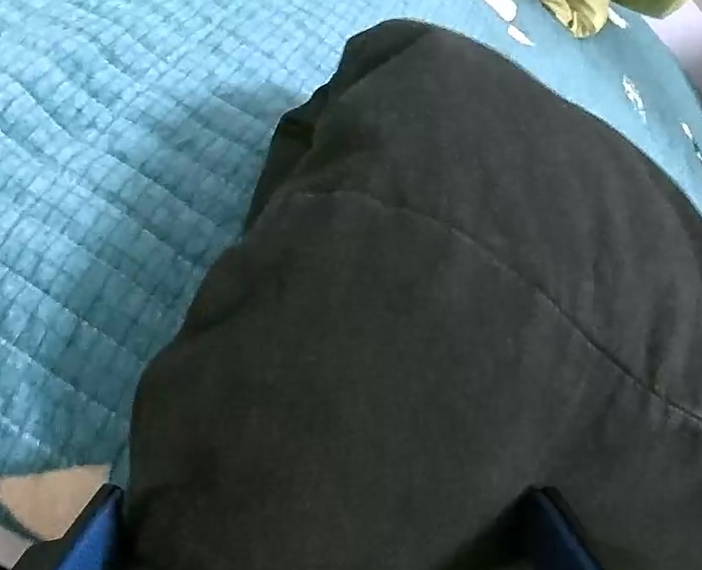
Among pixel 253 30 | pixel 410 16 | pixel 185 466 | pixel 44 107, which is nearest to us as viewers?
pixel 185 466

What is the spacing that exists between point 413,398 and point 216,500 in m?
0.04

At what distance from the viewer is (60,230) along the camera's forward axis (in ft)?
0.43

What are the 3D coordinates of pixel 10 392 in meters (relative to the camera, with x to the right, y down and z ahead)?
(-0.088, 0.025, 0.110)

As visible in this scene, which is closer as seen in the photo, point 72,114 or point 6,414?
point 6,414

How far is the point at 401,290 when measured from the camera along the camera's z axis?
106mm

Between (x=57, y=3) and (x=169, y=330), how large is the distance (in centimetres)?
14.1

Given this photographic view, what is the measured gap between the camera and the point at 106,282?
135mm

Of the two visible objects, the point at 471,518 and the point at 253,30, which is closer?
the point at 471,518

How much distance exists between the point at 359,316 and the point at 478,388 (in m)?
0.03

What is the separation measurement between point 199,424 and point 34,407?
0.179 ft

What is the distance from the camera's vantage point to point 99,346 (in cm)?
12.8

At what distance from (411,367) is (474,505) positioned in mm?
34

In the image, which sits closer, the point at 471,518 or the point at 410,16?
the point at 471,518

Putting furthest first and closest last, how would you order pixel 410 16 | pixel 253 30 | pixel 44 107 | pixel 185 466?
pixel 410 16, pixel 253 30, pixel 44 107, pixel 185 466

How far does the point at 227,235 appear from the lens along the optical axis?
6.40 inches

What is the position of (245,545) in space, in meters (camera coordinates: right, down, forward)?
(-0.020, 0.049, 0.087)

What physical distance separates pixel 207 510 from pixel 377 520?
0.110 feet

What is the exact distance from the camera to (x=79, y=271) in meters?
0.13

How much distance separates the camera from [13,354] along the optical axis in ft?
0.37

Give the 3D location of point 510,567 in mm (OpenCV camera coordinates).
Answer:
(38, 64, 103)

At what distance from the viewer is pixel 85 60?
155 mm

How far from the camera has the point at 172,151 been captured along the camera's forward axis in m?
0.16
